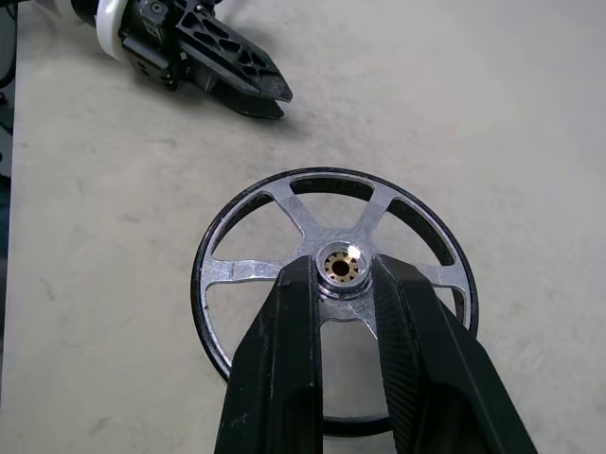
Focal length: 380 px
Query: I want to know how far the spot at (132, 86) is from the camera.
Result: 25.2cm
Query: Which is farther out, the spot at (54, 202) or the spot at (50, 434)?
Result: the spot at (54, 202)
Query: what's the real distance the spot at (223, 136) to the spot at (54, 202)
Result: 10.6cm
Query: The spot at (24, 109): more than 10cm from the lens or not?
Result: yes
